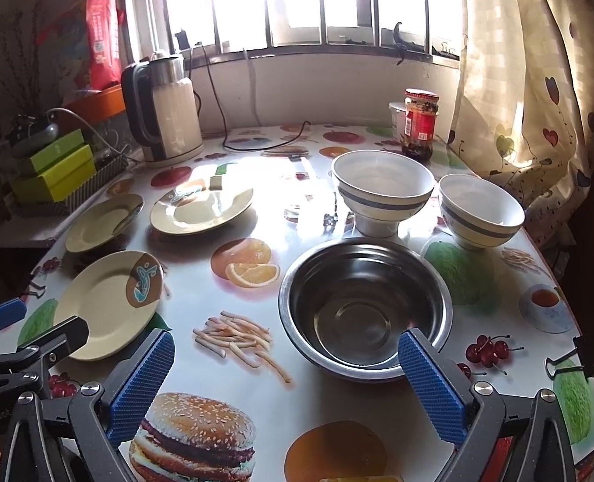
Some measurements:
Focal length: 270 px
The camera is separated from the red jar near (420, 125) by 43.3 centimetres.
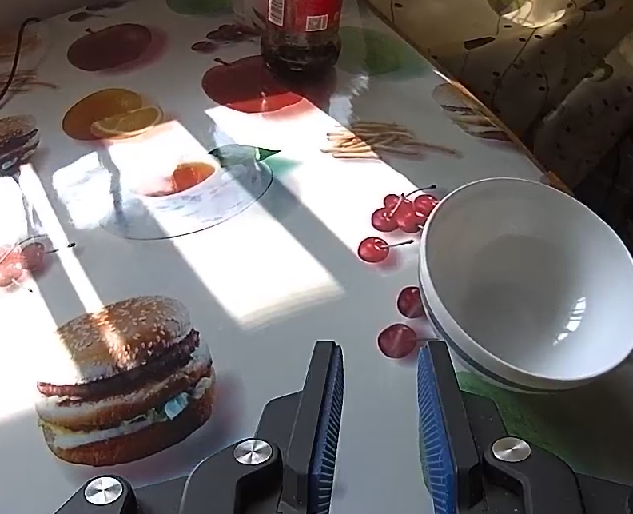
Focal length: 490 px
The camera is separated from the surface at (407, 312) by 25.6 centimetres.
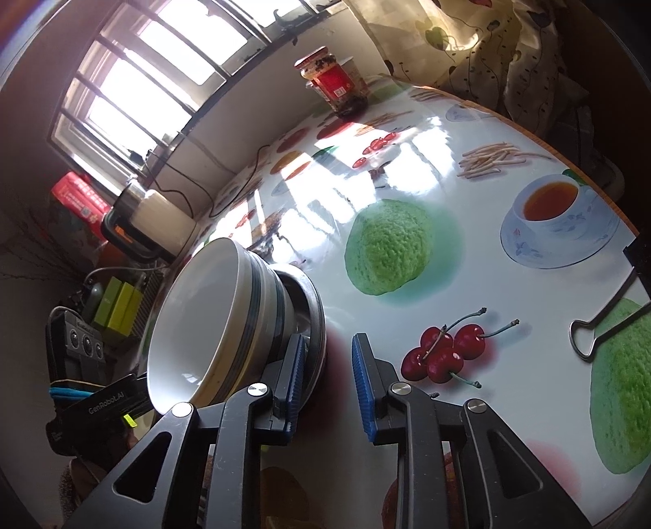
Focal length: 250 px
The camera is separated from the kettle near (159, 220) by 49.9 centimetres.
